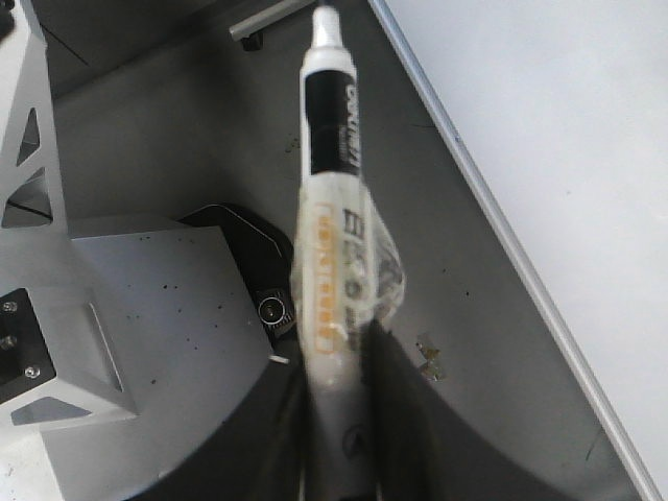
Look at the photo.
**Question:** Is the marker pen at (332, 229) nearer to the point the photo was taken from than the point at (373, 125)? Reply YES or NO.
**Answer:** YES

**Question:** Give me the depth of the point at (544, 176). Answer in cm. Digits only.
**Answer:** 38.5

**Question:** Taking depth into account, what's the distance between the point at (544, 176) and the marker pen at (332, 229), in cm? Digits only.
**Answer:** 31.4

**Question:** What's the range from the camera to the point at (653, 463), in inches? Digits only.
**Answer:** 15.1

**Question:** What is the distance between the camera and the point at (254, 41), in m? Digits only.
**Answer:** 1.145

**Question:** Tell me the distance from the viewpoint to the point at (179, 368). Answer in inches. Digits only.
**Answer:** 25.7

